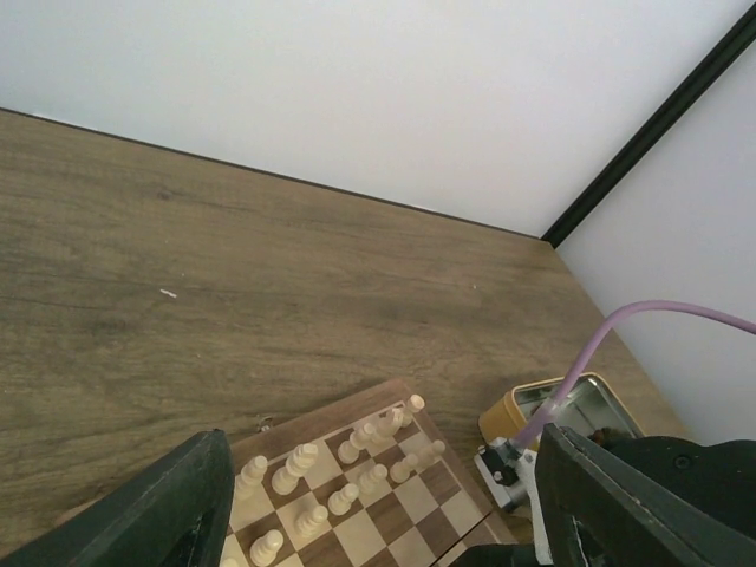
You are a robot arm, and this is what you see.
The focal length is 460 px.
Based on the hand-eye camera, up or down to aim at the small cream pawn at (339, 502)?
down
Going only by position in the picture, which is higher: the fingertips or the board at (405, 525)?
the fingertips
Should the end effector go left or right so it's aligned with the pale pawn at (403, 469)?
right
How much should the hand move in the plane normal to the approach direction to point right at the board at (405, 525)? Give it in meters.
0.017 m right and 0.239 m down
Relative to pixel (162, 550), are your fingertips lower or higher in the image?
higher
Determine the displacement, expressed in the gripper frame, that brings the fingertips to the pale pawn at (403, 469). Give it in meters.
0.016 m right, 0.215 m down and 0.201 m forward
